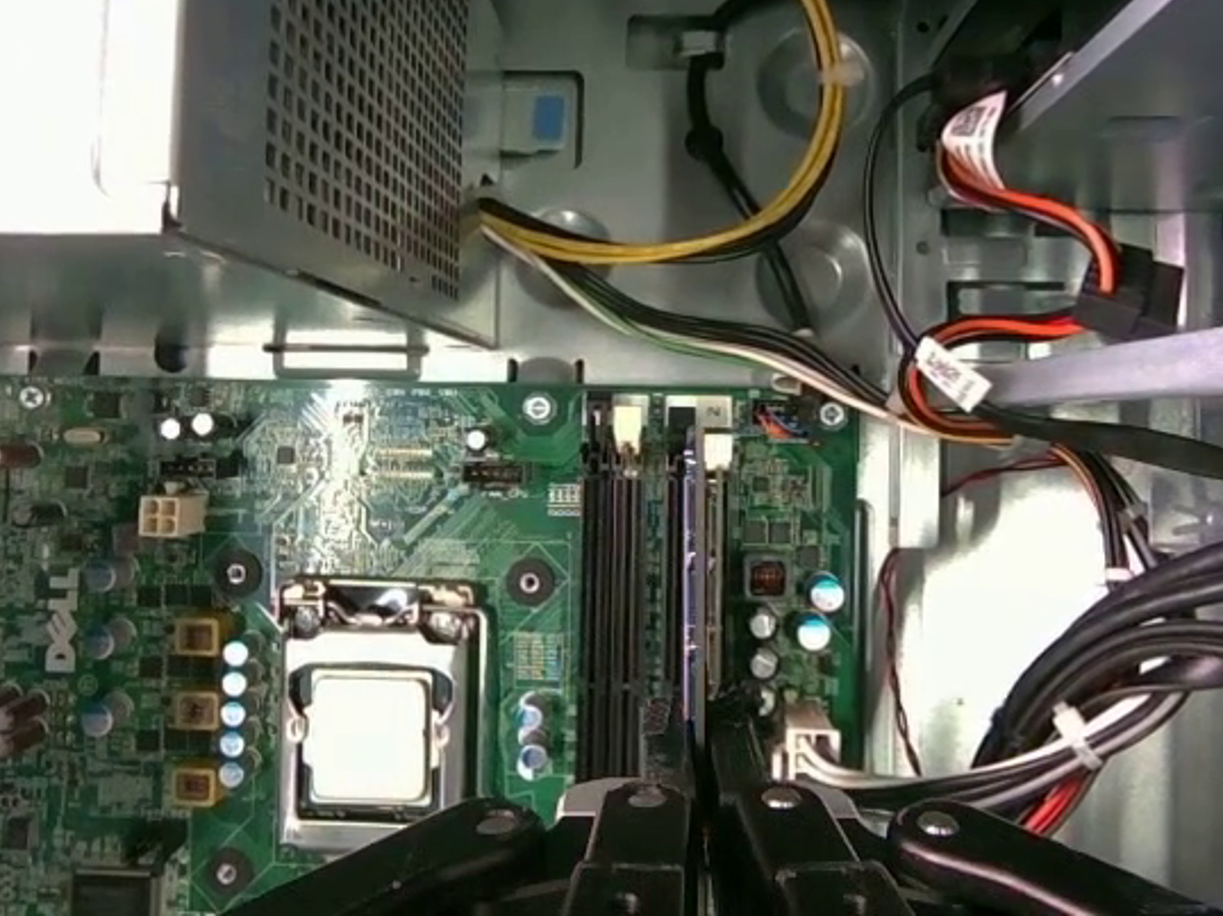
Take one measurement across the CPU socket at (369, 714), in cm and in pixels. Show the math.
Real size ≈ 5.0 cm
Edge pixels: (283, 714), (486, 716)
Size in the image = sqrt((486 - 283)^2 + (716 - 714)^2) = 203 px
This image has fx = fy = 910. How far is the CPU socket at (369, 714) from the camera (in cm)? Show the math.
Depth = focal length * real size / size in the image = 910 * 5.0 / 203 = 22.4 cm
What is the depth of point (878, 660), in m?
0.228
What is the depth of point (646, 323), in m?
0.221
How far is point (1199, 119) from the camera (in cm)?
15.8
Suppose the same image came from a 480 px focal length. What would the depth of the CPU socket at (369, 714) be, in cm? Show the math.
Depth = focal length * real size / size in the image = 480 * 5.0 / 203 = 11.8 cm
